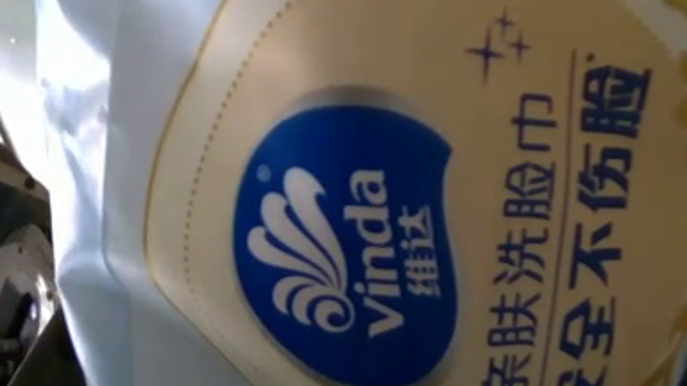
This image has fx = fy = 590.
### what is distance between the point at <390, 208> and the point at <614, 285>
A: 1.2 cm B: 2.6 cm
B

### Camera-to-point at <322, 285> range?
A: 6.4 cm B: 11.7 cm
A

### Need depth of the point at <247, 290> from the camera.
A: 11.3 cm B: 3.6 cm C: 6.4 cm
C

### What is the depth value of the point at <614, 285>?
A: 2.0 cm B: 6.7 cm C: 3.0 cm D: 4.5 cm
B

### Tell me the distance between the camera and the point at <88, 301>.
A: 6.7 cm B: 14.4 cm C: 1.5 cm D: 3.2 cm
A

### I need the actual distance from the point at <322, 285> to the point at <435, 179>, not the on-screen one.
1.6 cm

